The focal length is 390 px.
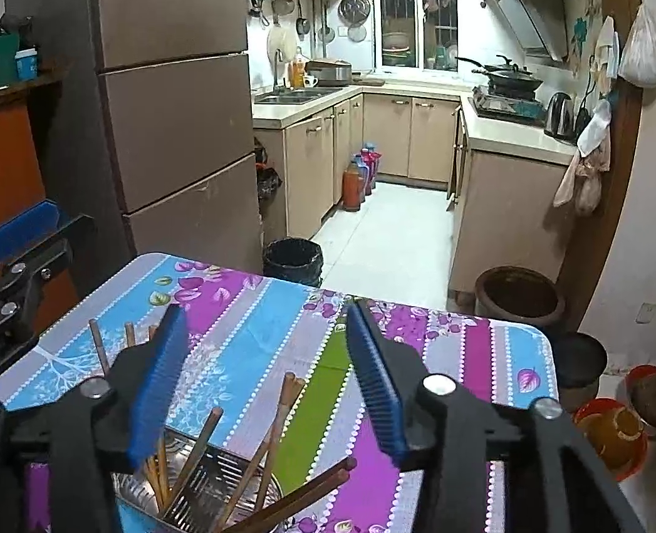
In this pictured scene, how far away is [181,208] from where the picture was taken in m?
0.98

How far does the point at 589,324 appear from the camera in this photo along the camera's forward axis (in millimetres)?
1259

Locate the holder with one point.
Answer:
(203, 515)

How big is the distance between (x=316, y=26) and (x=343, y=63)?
0.63 metres

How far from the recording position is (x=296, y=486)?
359 millimetres

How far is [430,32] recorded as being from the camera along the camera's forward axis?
111.63 inches

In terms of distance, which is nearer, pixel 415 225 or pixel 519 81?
pixel 519 81

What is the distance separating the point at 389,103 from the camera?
9.036ft

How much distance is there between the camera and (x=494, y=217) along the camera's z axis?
4.874 feet

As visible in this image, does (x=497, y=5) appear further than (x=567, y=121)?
Yes

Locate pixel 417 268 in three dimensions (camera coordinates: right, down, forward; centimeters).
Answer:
(49.0, 1.7, 206.9)

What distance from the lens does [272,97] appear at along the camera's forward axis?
2.19 m

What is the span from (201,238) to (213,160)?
0.24m

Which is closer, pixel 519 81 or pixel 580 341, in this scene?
pixel 580 341

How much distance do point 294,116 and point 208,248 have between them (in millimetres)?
875

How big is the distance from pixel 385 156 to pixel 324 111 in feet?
3.48

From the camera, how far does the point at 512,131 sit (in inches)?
59.55

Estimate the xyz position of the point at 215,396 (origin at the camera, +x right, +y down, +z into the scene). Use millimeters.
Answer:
(-136, 168, 453)

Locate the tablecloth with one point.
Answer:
(266,327)
